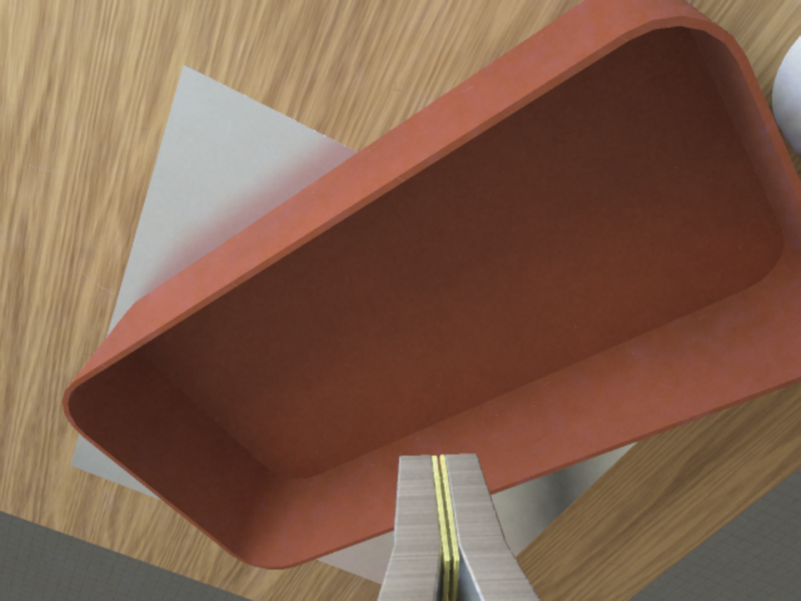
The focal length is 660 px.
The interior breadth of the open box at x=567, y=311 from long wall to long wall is 5 inches.
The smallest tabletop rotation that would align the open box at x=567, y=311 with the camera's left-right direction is 36°.
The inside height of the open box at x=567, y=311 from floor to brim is 2 inches.
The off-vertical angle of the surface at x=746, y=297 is 1°.
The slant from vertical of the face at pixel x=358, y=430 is 90°.
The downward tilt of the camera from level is 55°.
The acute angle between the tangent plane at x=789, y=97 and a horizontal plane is 85°.
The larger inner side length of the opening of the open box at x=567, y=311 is 11 inches.
